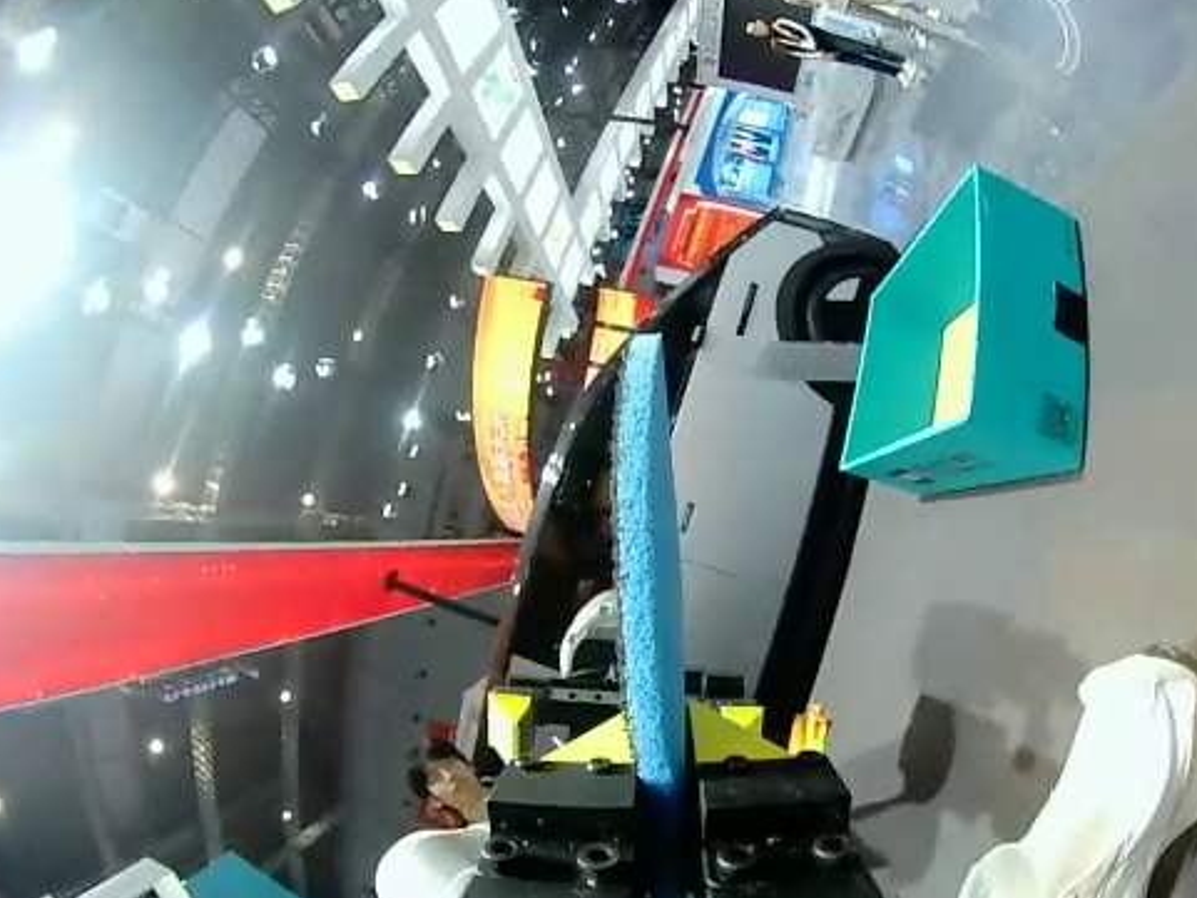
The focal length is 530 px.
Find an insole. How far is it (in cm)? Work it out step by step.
Pixel: (650, 643)
Edge pixels: (626, 703), (686, 698)
Apparent size = √((686 - 626)² + (703 - 698)²) = 60 px
Real size ≈ 1.1 cm
Depth = focal length · real size / apparent size = 530 · 1.1 / 60 = 9.7 cm
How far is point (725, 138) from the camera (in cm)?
659.8
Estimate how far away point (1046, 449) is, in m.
0.374
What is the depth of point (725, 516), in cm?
266.7
